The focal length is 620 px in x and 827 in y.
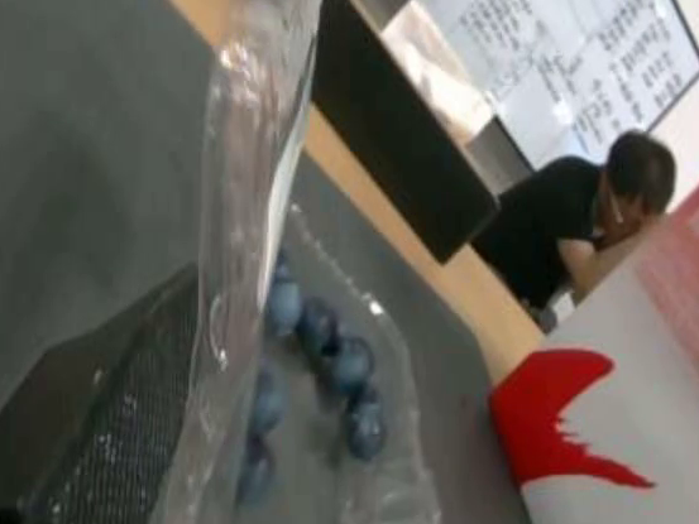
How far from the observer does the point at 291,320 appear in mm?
288

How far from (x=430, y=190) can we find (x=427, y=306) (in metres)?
0.124

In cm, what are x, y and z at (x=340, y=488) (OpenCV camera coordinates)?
(-0.3, 7.4, 27.6)

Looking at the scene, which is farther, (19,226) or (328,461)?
(328,461)

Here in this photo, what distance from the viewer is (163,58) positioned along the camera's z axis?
0.371m

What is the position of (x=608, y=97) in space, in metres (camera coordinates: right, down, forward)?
(1.254, -0.593, 2.819)

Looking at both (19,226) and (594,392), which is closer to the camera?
(19,226)

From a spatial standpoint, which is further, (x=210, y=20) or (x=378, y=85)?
(x=378, y=85)

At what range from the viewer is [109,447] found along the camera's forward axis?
9.0cm

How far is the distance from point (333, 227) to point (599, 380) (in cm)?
20.3

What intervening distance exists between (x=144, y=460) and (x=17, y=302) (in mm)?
121

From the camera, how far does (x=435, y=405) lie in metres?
0.414

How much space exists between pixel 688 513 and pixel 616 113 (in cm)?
282.1

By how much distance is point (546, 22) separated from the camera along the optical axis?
2679 millimetres

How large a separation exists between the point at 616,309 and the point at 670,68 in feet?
9.076

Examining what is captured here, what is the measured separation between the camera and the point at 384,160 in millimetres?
600

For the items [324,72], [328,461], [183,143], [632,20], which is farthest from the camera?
[632,20]

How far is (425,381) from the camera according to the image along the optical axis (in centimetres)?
42.0

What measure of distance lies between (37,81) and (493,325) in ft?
1.682

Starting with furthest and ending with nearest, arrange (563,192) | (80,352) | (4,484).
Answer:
(563,192) → (80,352) → (4,484)

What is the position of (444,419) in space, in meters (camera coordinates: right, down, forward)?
(0.065, 0.079, 0.412)

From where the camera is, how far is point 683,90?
277.3 centimetres

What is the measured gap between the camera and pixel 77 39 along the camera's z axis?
0.307 m
